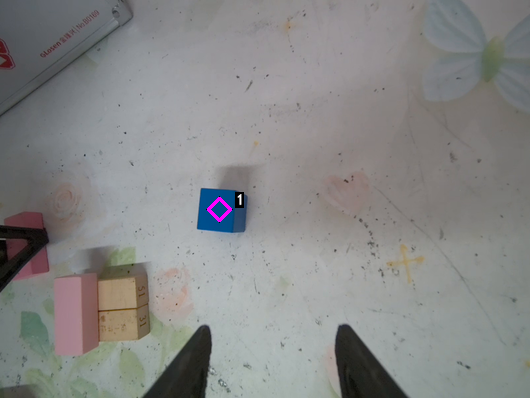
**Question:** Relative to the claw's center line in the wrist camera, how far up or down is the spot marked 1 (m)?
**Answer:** Up: 0.013 meters.

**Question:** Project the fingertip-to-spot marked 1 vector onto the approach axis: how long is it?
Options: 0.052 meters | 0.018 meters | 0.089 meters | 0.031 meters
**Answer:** 0.089 meters

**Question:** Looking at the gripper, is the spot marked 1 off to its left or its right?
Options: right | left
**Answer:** left

